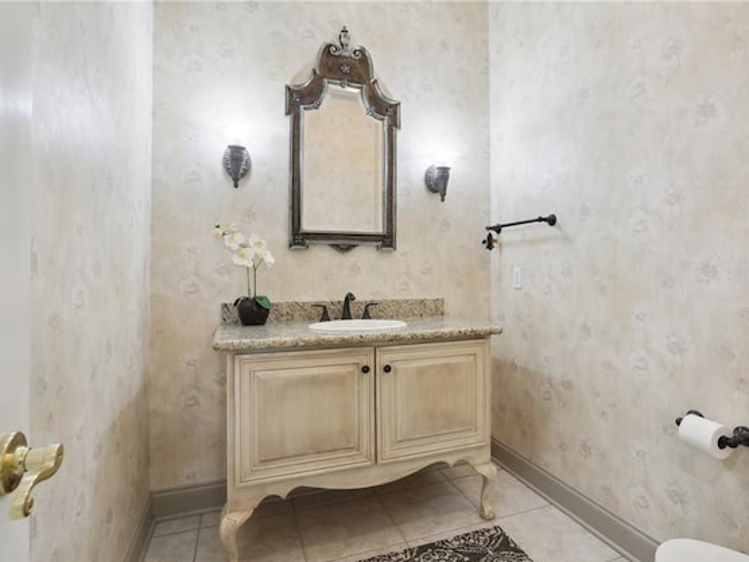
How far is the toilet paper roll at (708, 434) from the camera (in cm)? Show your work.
Edge pixels: (680, 421), (733, 449)
True size ≈ 18.7 cm
Size in pixels = √((733 − 680)² + (449 − 421)²) = 60 px
Focal length ≈ 410 px
Distance = focal length × true size / size in pixels = 410 × 18.7 / 60 = 127.8 cm
